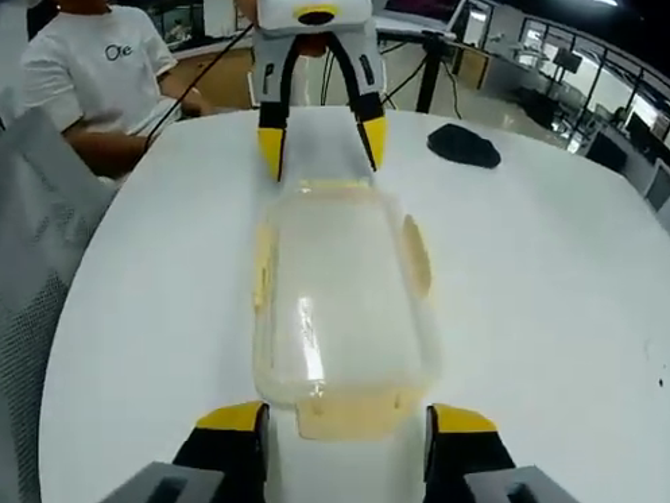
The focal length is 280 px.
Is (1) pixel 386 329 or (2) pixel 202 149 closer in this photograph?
(1) pixel 386 329

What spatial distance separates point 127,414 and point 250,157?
0.275 metres

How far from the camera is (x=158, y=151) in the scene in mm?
314

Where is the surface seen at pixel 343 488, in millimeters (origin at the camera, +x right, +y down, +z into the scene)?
(3, 121, 108)

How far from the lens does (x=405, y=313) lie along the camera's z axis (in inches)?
7.08

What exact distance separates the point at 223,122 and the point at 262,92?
211 mm

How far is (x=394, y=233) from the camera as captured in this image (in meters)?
0.228

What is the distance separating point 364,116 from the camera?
0.212m

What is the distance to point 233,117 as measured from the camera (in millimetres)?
380

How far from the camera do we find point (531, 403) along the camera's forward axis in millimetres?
136

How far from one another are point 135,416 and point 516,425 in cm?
23.9

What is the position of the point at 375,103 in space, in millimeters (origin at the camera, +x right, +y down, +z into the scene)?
(32, -121, 208)

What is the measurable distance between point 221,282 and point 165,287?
0.150ft

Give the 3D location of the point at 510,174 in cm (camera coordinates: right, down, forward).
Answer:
(23.9, -10.9, 32.7)

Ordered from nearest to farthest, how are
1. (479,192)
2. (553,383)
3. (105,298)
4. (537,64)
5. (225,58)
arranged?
(553,383)
(105,298)
(479,192)
(225,58)
(537,64)

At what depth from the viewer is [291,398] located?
140mm

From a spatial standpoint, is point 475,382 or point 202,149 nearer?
point 475,382

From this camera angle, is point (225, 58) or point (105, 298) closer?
point (105, 298)

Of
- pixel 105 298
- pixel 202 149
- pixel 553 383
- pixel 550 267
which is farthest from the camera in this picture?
pixel 202 149

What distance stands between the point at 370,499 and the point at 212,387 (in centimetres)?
10.8

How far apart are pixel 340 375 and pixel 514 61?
5225 mm

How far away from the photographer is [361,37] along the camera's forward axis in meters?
0.177

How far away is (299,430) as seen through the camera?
0.128 meters
